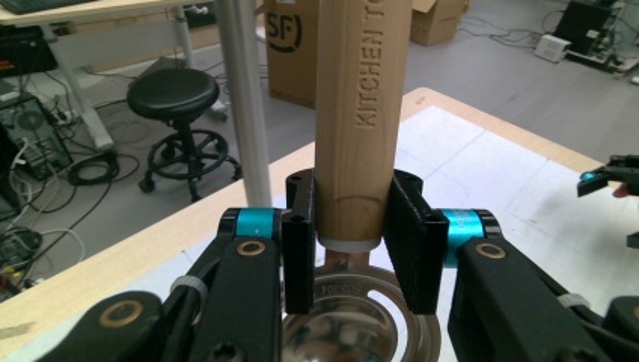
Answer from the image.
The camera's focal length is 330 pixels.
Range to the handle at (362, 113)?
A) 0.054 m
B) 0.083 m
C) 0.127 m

B)

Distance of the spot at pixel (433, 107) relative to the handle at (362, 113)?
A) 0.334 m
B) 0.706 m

B)

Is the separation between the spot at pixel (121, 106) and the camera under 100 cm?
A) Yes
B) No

B)

